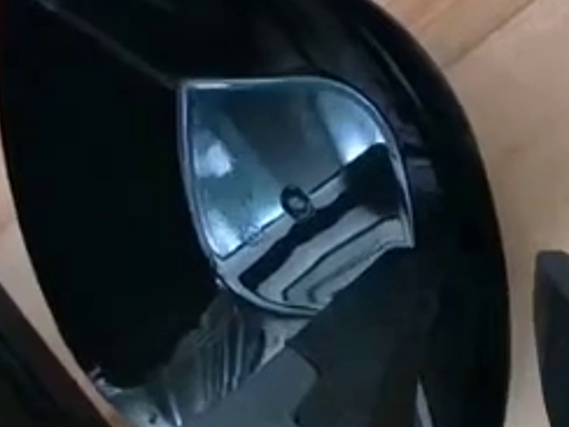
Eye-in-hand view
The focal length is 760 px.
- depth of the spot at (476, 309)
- 11.1 centimeters
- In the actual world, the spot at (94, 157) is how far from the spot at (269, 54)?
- 3.9 centimeters
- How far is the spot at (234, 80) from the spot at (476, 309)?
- 5.2 centimeters
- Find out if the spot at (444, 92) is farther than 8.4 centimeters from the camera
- yes
